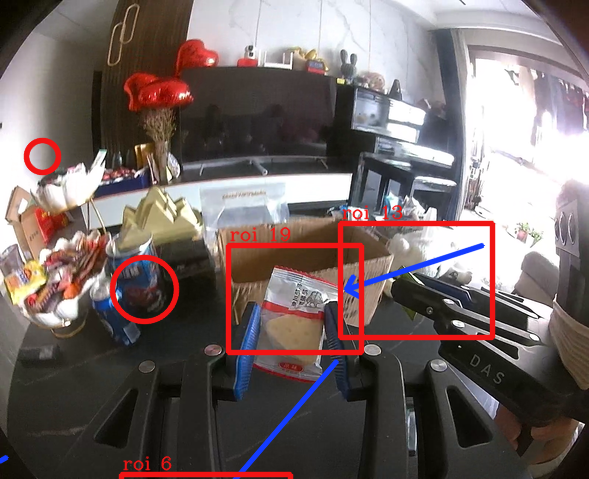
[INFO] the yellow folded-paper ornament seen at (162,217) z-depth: 416 millimeters
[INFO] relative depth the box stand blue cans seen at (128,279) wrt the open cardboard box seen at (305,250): -112 millimeters
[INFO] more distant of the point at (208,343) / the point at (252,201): The point at (252,201)
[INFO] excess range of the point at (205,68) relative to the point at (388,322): 670 millimeters
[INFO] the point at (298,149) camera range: 1636 millimeters
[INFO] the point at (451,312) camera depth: 102 millimeters
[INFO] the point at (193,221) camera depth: 453 millimeters
